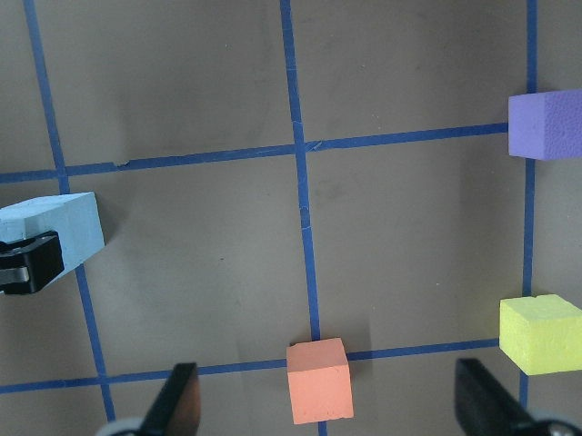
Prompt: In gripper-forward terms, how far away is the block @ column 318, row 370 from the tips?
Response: around 25 centimetres

